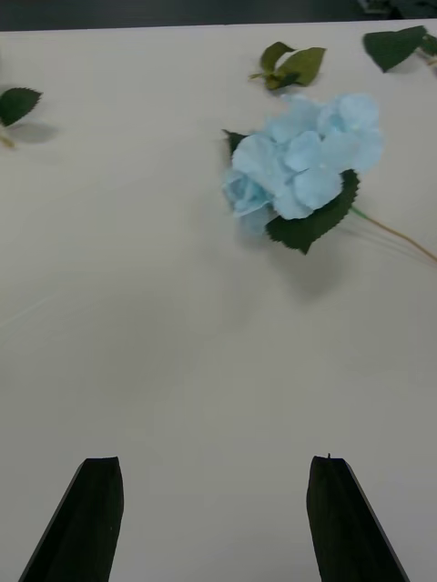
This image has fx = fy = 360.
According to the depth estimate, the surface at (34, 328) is 0.262 metres from the camera.
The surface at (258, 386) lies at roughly 0.290 metres from the camera.
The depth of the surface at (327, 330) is 0.330 metres.
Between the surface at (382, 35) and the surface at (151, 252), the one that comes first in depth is the surface at (151, 252).
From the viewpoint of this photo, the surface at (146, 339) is 0.281 metres away.
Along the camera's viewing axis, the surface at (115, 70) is 0.385 metres out.
